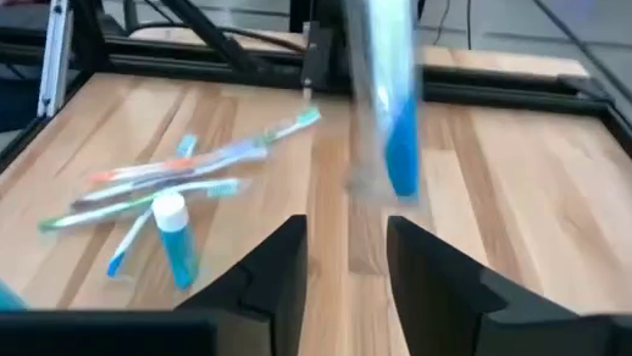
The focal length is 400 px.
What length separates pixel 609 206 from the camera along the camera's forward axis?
0.440 m

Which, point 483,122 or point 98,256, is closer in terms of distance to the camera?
point 98,256

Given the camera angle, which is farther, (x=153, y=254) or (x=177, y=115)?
(x=177, y=115)

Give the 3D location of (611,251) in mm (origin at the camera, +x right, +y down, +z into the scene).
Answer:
(292, 73, 395)

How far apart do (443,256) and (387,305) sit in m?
0.275

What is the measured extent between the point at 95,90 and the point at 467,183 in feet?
1.615

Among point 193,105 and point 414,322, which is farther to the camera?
point 193,105

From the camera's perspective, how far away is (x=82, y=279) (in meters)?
0.330

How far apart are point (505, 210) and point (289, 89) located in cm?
31.8

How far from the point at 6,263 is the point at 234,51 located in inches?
13.85

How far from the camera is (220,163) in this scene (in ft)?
1.351

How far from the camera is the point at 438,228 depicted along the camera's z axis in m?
0.400

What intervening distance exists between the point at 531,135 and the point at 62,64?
614 mm

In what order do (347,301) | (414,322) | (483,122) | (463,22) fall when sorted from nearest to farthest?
(414,322) → (347,301) → (483,122) → (463,22)

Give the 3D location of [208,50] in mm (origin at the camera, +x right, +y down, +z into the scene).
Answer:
(-161, -190, 581)

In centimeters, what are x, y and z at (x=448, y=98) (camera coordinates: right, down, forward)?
(18.8, -11.4, 56.1)

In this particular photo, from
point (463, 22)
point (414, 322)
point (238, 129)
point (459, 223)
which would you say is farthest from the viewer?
point (463, 22)

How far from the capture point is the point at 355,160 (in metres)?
0.463

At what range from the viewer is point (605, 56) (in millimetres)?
2726

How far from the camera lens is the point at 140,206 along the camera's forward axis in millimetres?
375

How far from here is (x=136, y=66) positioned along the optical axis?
21.75 inches

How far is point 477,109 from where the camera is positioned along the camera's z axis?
561 mm

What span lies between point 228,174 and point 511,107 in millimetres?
410
